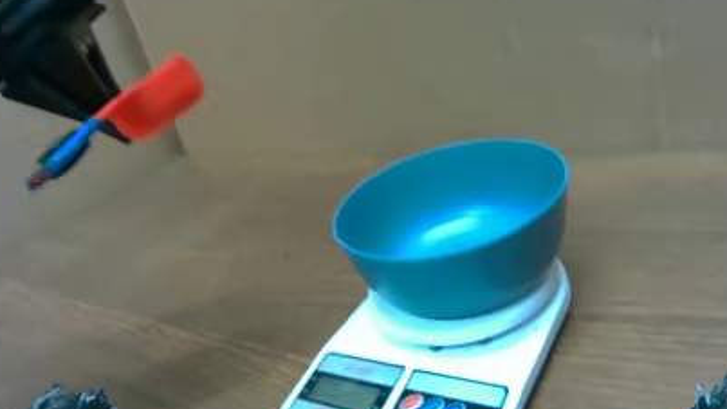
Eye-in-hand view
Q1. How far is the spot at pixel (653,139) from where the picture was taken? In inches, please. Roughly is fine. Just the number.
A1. 23

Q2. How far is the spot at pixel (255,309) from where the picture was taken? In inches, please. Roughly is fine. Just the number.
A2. 22

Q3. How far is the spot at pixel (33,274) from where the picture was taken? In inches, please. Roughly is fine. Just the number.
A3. 32

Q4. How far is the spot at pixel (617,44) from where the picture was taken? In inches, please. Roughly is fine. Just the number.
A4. 22

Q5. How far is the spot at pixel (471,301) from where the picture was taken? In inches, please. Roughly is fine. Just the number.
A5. 14

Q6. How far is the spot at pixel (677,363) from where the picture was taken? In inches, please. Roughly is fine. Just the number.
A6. 13

